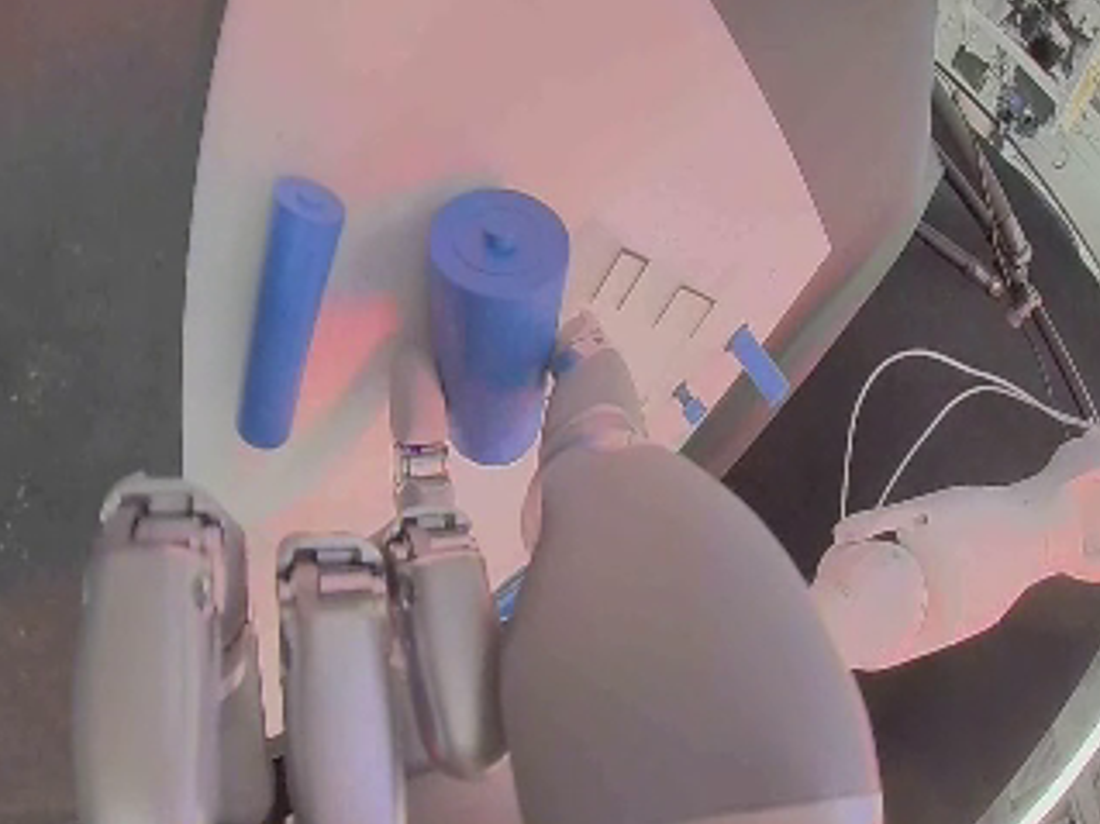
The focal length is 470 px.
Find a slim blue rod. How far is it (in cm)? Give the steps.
Position in the image: (287, 305)
Opposite edges: (260, 447), (313, 184)
Size in pixels = sqrt((313 - 260)^2 + (447 - 184)^2) = 268 px
Real size: about 5.0 cm
Depth = focal length * real size / size in pixels = 470 * 5.0 / 268 = 8.8 cm
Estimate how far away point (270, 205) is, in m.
0.079
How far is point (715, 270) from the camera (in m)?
0.210
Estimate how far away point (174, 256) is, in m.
0.076
